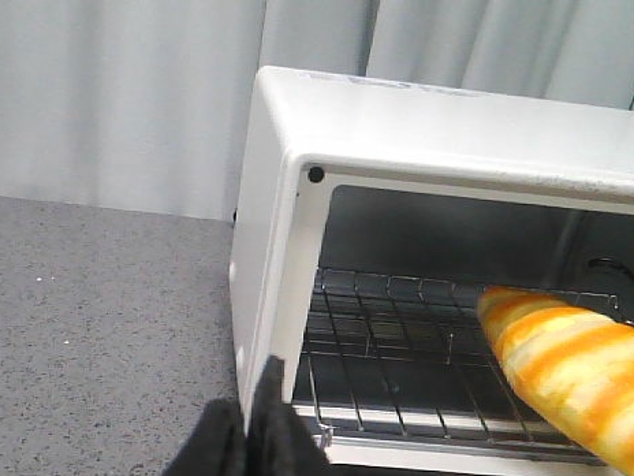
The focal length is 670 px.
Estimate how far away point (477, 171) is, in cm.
31.7
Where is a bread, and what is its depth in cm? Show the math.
Pixel: (584, 382)
Edges: (555, 428), (623, 323)
Span in pixels = √((623 − 555)² + (428 − 323)²) = 125 px
Physical span ≈ 6.9 cm
Depth = focal length × physical span ÷ span in pixels = 670 × 6.9 ÷ 125 = 37.0 cm
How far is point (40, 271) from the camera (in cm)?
59.0
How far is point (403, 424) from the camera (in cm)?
40.0
